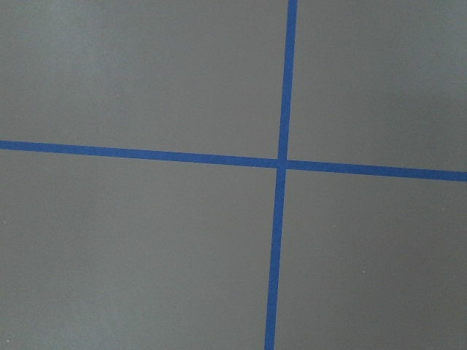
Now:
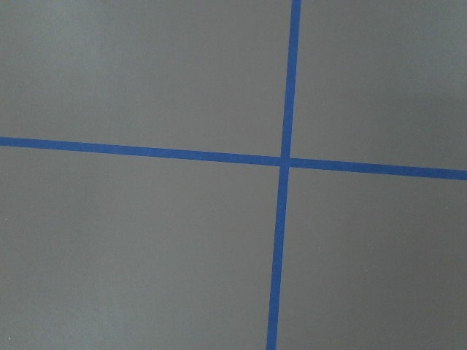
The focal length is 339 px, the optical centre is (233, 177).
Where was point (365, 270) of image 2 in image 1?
[363, 271]
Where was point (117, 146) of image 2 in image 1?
[115, 149]
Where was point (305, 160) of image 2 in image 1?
[302, 162]
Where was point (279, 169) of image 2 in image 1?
[276, 171]
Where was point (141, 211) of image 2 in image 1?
[140, 213]
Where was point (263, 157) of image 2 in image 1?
[260, 159]
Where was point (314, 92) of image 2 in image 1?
[310, 94]
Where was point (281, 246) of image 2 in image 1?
[278, 248]
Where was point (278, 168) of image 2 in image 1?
[275, 170]
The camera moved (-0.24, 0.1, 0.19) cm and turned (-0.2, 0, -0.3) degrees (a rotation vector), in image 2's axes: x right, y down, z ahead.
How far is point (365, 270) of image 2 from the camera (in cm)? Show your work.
In image 1: (363, 271)
Lens distortion: small
Without the rotation = (363, 271) rotated by (0.2, 0, 0.3) degrees = (362, 270)
Disparity in x = 362 - 365 = -3 px, too small to triangulate
Depth ≈ 34.9 cm
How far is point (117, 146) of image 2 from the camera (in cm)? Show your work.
In image 1: (115, 149)
Lens distortion: small
Without the rotation = (115, 149) rotated by (0.2, 0, 0.3) degrees = (115, 147)
Disparity in x = 115 - 117 = -2 px, too small to triangulate
Depth ≈ 37.5 cm
